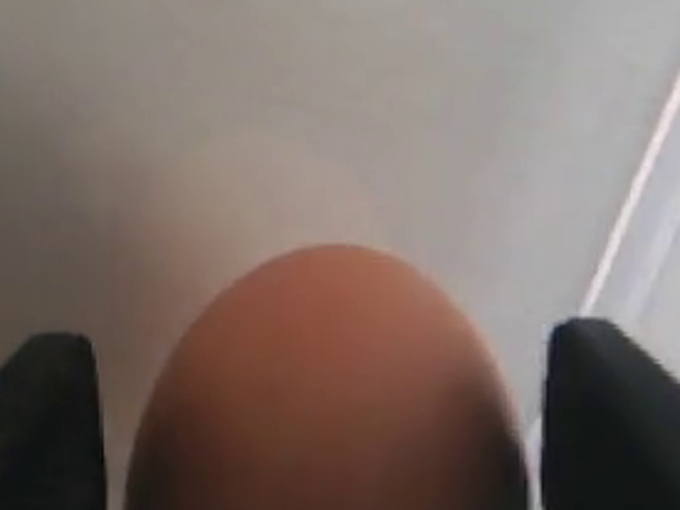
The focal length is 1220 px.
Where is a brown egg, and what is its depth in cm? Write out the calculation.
Pixel: (325, 496)
Opposite edges: (129, 484), (527, 484)
Size in the image = 527 - 129 = 398 px
Physical size ~ 3.8 cm
Distance = focal length * physical size / size in the image = 1220 * 3.8 / 398 = 11.6 cm
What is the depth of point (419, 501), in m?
0.11
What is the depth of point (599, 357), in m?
0.11
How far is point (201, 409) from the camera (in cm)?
11.6
